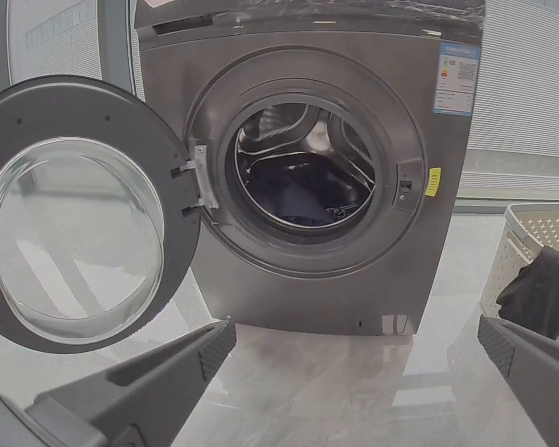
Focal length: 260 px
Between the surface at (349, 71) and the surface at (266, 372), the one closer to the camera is the surface at (349, 71).
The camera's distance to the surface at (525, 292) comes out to 15.0 inches.
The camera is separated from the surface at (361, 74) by 13.2 inches.
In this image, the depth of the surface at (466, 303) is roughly 27.0 inches.
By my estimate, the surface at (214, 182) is 20.3 inches from the camera.
